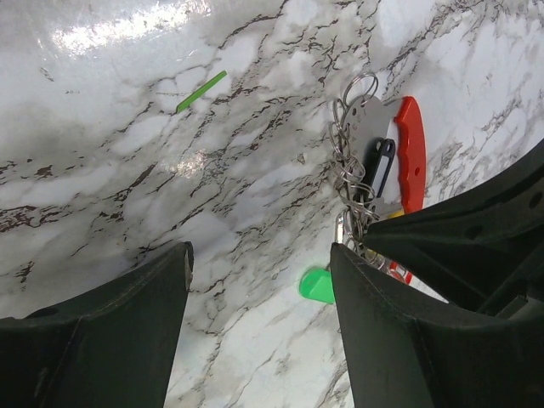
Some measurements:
Question: For this image, is point (261,134) less than 9 centimeters away from the camera? (Y/N)
Answer: N

Question: For this image, is point (265,273) less than 40 centimeters away from the camera? (Y/N)
Answer: Y

Question: For this image, is point (529,229) less than 8 centimeters away from the camera? (Y/N)
Answer: N

Question: For this image, is point (410,26) less than 40 centimeters away from the camera? (Y/N)
Answer: Y

Question: For this image, is point (427,72) less than 50 centimeters away from the camera? (Y/N)
Answer: Y

